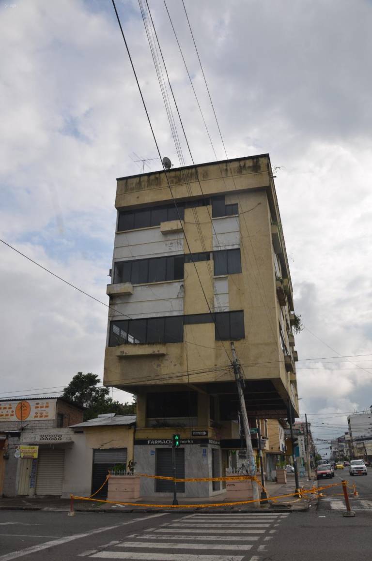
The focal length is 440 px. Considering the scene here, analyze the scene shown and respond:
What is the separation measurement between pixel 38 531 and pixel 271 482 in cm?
3370

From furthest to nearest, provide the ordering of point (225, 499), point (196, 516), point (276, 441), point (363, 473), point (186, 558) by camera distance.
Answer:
point (276, 441), point (363, 473), point (225, 499), point (196, 516), point (186, 558)

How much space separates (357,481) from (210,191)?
85.6 ft

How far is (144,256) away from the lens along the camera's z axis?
96.9 ft

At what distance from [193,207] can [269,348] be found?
1075 cm

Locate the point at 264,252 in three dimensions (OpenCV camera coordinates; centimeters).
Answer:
(479, -174, 2706)

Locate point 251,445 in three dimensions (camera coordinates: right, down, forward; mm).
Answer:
(2892, 7322, 19609)

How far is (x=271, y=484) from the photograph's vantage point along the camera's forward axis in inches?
1438

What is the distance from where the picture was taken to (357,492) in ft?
79.2

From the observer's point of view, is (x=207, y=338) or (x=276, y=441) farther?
(x=276, y=441)

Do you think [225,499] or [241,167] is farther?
[241,167]

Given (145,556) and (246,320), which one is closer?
(145,556)

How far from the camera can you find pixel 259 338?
25.1 meters

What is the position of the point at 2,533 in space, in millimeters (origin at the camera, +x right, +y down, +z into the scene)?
(-5189, 7163, 12500)

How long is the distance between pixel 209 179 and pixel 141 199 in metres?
4.86

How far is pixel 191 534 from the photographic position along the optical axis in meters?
11.8

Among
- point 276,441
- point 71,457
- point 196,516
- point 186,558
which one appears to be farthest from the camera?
point 276,441

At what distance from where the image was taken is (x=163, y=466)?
27109mm

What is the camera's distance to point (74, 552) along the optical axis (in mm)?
9516

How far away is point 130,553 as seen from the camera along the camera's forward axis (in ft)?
30.3

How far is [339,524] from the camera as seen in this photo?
40.5 ft

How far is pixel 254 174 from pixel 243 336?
1059 centimetres

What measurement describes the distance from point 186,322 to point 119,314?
4.77 metres
